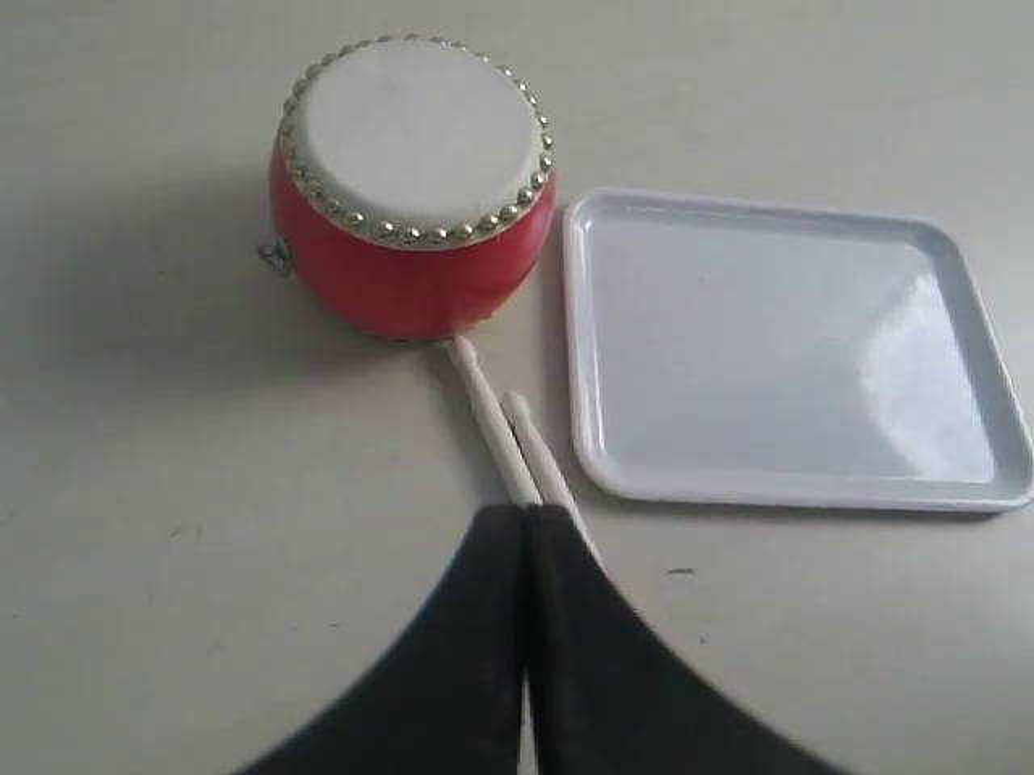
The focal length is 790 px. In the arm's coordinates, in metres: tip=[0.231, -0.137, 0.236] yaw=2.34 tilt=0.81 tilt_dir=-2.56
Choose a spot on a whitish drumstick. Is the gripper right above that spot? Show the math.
Whitish drumstick: pixel (482, 399)
Where the gripper would land: (406, 665)
Gap right in the image: about 0.032 m
Gap up in the image: about 0.128 m
Image right, in the arm's axes = (cos(yaw), sin(yaw)) = (cos(2.34), sin(2.34)) = (-0.696, 0.718)
Image up, in the arm's axes = (-sin(yaw), cos(yaw)) = (-0.718, -0.696)
Move = gap right * image right + gap up * image up = 0.032 * (-0.696, 0.718) + 0.128 * (-0.718, -0.696) = (-0.114, -0.066) m
Goal = tip + move = (0.231, -0.137) + (-0.114, -0.066) = (0.117, -0.203) m
Length of the move = sqrt((-0.114)^2 + (-0.066)^2) = 0.132 m
Lined up (within 0.02 m)? 0.132 >= 0.02, so no
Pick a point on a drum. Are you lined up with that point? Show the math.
Drum: pixel (414, 181)
Where the gripper would land: (406, 665)
Gap right in the image: about -0.014 m
Gap up in the image: about 0.187 m
Image right, in the arm's axes = (cos(yaw), sin(yaw)) = (cos(2.34), sin(2.34)) = (-0.696, 0.718)
Image up, in the arm's axes = (-sin(yaw), cos(yaw)) = (-0.718, -0.696)
Move = gap right * image right + gap up * image up = -0.014 * (-0.696, 0.718) + 0.187 * (-0.718, -0.696) = (-0.125, -0.140) m
Goal = tip + move = (0.231, -0.137) + (-0.125, -0.140) = (0.106, -0.277) m
Length of the move = sqrt((-0.125)^2 + (-0.140)^2) = 0.188 m
Lined up (within 0.02 m)? 0.188 >= 0.02, so no
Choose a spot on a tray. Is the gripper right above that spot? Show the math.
Tray: pixel (773, 356)
Where the gripper would land: (406, 665)
Gap right in the image: about 0.199 m
Gap up in the image: about 0.167 m
Image right, in the arm's axes = (cos(yaw), sin(yaw)) = (cos(2.34), sin(2.34)) = (-0.696, 0.718)
Image up, in the arm's axes = (-sin(yaw), cos(yaw)) = (-0.718, -0.696)
Move = gap right * image right + gap up * image up = 0.199 * (-0.696, 0.718) + 0.167 * (-0.718, -0.696) = (-0.258, 0.027) m
Goal = tip + move = (0.231, -0.137) + (-0.258, 0.027) = (-0.027, -0.110) m
Length of the move = sqrt((-0.258)^2 + 0.027^2) = 0.259 m
Lined up (within 0.02 m)? 0.259 >= 0.02, so no
